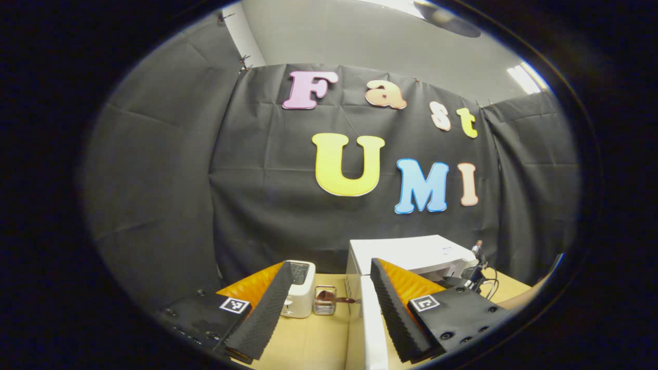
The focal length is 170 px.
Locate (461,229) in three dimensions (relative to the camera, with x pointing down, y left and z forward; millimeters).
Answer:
(326, -869, 799)

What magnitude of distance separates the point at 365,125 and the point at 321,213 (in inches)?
21.93

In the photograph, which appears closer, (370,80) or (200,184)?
(200,184)

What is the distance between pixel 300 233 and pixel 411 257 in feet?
1.590

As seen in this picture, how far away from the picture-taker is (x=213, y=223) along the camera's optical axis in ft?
2.234

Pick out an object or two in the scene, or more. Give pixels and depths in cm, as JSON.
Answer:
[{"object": "small metal rack", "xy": [324, 300], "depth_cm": 42.9}, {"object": "white toaster", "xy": [299, 291], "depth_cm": 38.4}]

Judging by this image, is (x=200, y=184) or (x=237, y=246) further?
(x=237, y=246)

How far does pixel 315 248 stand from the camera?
72.7 centimetres

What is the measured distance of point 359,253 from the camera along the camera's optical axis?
51.3cm

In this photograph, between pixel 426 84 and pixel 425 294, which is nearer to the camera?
pixel 425 294

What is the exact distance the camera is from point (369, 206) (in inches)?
30.39

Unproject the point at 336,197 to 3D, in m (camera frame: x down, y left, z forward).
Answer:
(0.063, -0.033, 0.755)

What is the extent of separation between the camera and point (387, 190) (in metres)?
0.788

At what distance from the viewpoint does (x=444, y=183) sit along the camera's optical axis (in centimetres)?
82.2

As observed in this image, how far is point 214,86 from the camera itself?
1.844 ft

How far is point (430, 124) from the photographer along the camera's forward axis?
834mm

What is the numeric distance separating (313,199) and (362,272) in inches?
17.29

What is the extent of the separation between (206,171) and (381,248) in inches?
33.44
